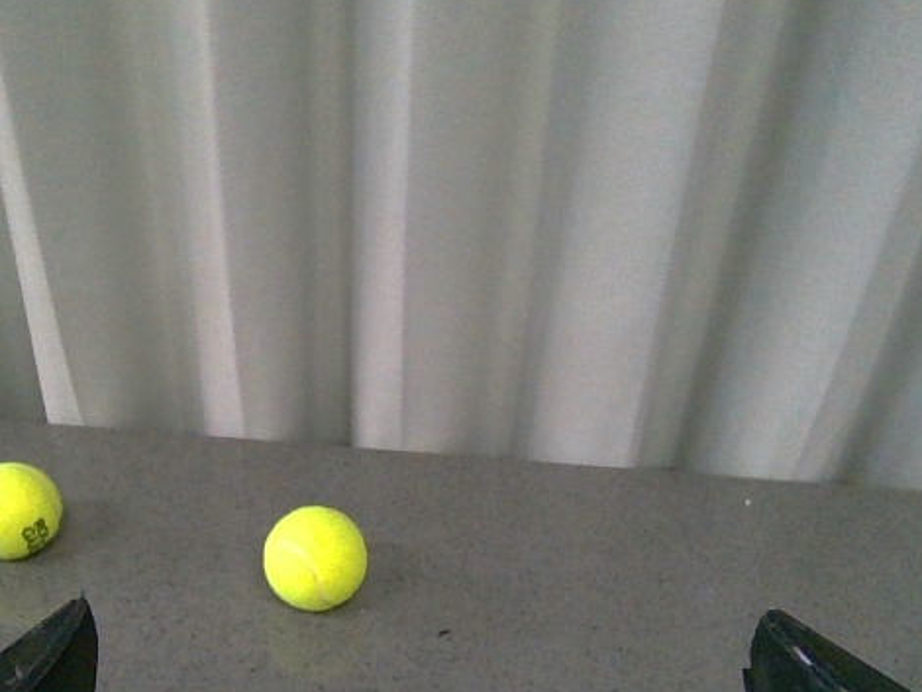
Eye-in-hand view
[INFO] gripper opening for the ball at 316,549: 0.07 m.
